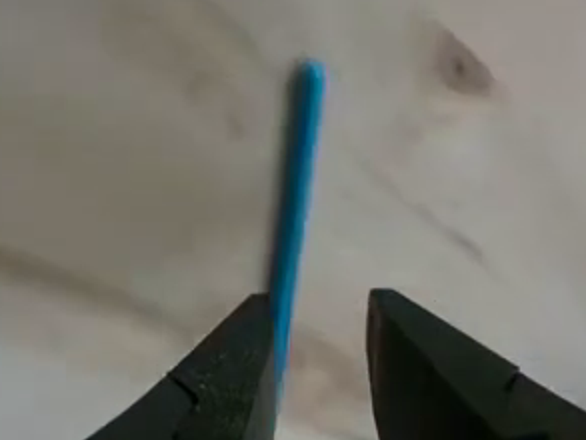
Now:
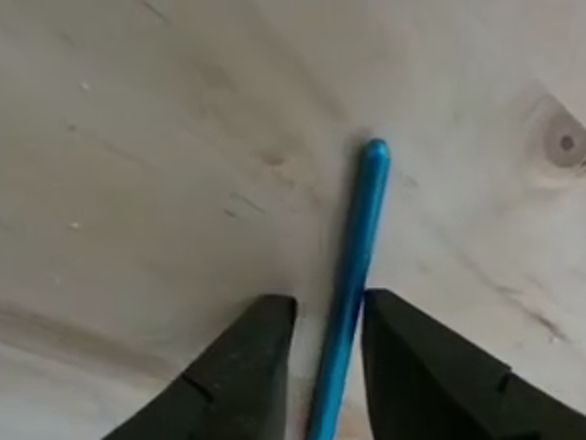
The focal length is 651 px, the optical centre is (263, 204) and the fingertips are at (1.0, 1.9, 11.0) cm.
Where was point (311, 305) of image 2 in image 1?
[254, 226]
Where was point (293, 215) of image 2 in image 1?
[231, 143]
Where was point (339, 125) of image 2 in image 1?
[258, 60]
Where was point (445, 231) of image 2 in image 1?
[363, 155]
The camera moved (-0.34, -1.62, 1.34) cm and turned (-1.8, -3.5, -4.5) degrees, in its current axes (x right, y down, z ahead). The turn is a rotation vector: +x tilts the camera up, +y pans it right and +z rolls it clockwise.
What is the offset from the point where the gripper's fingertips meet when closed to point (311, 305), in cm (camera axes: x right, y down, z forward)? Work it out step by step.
Same point in image 1: (254, 226)
Lens distortion: small
With the camera's turn undone = (254, 226) rotated by (1.8, 3.5, 4.5) degrees = (293, 206)
Shift in y = 206 − 305 = -99 px
Pixels from centre = 206 − 204 = 2 px
Depth = (focal length × move down − pixels from centre × move ahead) / shift = (651 × (-1.62) − 2 × 1.34) / (-99) = (-1054.62 − 2.68) / (-99) = -1057.3 / (-99) = 10.7 cm
Right of the camera = (x − centre x) × depth / focal length = (311 − 263) × 10.7 / 651 = 0.8 cm
Down from the camera = (y − centre y) × depth / focal length = (305 − 204) × 10.7 / 651 = 1.7 cm
From the fingertips = (right, down, depth) − fingertips = (0.8, 1.7, 10.7) − (1.0, 1.9, 11.0) = (-0.2, -0.2, -0.3) cm
Would closing now pinch that exact spot? yes
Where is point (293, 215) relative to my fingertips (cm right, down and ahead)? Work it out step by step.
Same point in image 1: (231, 143)
Lens distortion: small
With the camera's turn undone = (231, 143) rotated by (1.8, 3.5, 4.5) degrees = (276, 122)
Shift in y = 122 − 215 = -93 px
Pixels from centre = 122 − 204 = -82 px
Depth = (focal length × move down − pixels from centre × move ahead) / shift = (651 × (-1.62) − (-82) × 1.34) / (-93) = (-1054.62 − (-109.88)) / (-93) = -944.74 / (-93) = 10.2 cm
Right of the camera = (x − centre x) × depth / focal length = (293 − 263) × 10.2 / 651 = 0.5 cm
Down from the camera = (y − centre y) × depth / focal length = (215 − 204) × 10.2 / 651 = 0.2 cm
From the fingertips = (right, down, depth) − fingertips = (0.5, 0.2, 10.2) − (1.0, 1.9, 11.0) = (-0.5, -1.7, -0.8) cm
Would closing now pinch that exact spot? no
